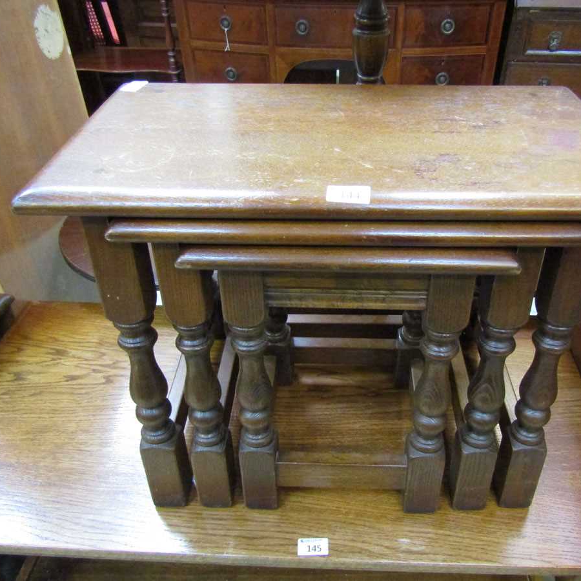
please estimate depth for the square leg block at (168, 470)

814 mm

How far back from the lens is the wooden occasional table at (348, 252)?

651 mm

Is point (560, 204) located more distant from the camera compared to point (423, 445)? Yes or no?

no

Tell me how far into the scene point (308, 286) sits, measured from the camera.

693 mm

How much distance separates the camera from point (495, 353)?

727 mm

